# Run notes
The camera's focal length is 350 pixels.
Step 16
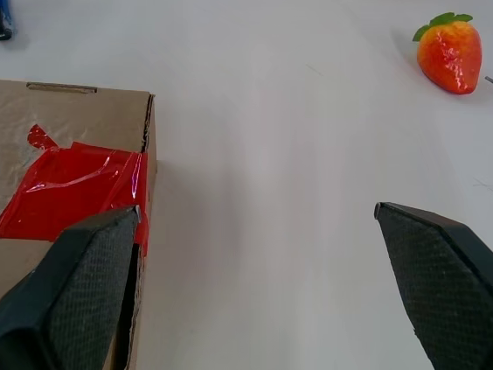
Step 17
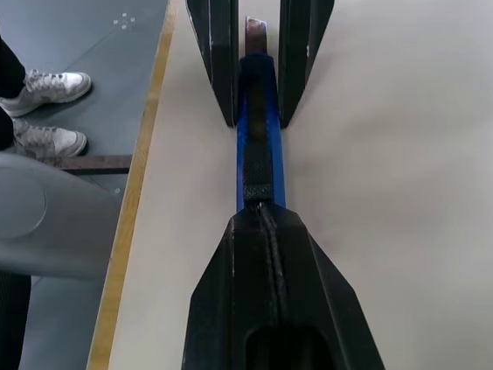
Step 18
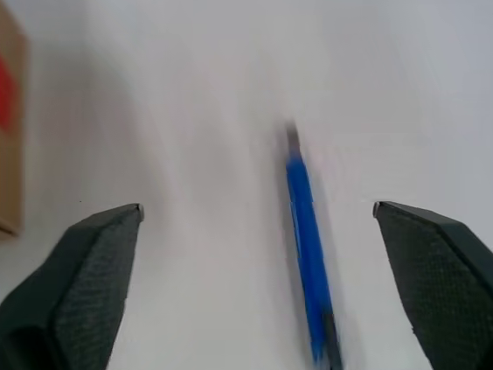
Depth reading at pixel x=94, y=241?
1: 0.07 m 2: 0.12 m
1: 0.07 m
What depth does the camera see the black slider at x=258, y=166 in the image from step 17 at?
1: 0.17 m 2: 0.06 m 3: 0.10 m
3: 0.10 m
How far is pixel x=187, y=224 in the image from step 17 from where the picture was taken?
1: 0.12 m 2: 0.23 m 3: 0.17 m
1: 0.12 m
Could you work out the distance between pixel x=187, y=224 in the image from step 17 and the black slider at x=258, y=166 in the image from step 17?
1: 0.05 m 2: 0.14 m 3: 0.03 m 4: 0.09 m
3: 0.03 m
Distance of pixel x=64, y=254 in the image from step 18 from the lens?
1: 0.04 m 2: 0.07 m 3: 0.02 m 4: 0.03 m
2: 0.07 m
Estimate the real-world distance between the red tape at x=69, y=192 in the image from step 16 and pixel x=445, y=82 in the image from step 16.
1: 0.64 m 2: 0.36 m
2: 0.36 m
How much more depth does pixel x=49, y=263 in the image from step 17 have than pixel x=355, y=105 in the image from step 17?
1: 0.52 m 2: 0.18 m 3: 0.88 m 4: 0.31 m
2: 0.18 m
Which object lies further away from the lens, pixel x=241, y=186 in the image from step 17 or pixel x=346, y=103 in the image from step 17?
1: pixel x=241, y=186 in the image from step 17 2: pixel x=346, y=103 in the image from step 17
2: pixel x=346, y=103 in the image from step 17
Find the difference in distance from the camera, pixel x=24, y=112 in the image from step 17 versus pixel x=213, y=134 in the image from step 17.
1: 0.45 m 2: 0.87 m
2: 0.87 m
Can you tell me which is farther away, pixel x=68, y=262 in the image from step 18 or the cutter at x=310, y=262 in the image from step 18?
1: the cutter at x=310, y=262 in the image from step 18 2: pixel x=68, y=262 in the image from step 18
1: the cutter at x=310, y=262 in the image from step 18
